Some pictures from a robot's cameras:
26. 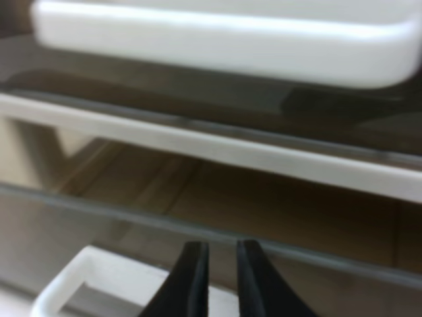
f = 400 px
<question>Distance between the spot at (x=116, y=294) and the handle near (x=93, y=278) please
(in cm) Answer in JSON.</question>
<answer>{"value_cm": 1.7}</answer>
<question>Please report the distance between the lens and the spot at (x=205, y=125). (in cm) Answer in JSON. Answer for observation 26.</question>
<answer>{"value_cm": 16.6}</answer>
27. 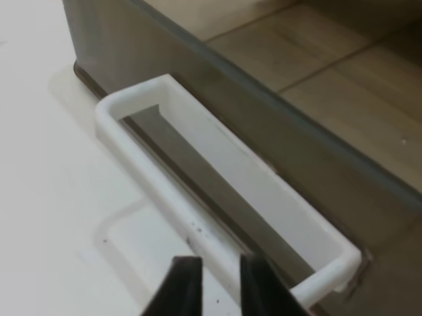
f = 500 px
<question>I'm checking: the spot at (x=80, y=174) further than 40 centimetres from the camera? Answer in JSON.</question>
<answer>{"value": false}</answer>
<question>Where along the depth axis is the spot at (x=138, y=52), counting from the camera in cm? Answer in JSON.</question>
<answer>{"value_cm": 23.5}</answer>
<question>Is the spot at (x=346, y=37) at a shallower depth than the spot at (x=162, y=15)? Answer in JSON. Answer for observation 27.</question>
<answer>{"value": false}</answer>
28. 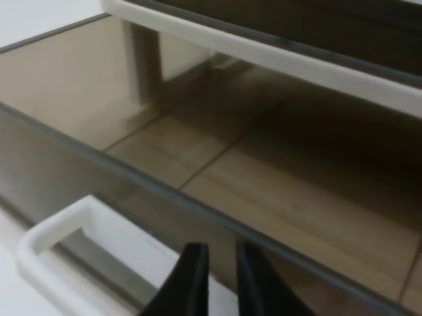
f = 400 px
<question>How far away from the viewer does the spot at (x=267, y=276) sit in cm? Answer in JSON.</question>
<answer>{"value_cm": 9.3}</answer>
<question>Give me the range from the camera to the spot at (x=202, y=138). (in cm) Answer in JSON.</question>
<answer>{"value_cm": 34.8}</answer>
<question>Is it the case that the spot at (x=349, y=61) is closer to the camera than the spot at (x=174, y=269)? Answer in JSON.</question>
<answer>{"value": false}</answer>
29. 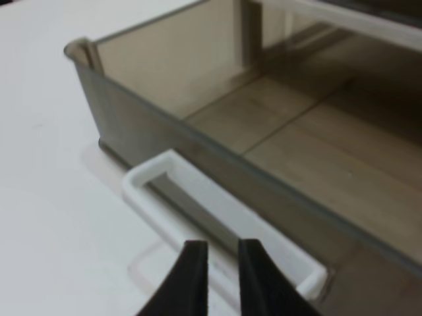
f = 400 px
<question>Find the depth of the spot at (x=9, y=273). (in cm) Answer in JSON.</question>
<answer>{"value_cm": 25.8}</answer>
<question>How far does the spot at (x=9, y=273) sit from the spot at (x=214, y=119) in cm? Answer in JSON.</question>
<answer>{"value_cm": 19.8}</answer>
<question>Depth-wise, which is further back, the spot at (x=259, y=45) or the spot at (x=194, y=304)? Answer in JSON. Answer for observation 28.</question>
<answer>{"value": "spot at (x=259, y=45)"}</answer>
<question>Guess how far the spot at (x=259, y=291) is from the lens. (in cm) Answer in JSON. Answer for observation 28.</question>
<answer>{"value_cm": 8.7}</answer>
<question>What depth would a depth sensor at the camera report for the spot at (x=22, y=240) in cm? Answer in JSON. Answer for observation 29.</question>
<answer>{"value_cm": 27.7}</answer>
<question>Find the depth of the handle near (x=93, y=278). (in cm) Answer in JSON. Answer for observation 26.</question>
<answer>{"value_cm": 24.7}</answer>
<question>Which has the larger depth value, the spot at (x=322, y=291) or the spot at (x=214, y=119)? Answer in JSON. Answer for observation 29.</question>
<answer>{"value": "spot at (x=214, y=119)"}</answer>
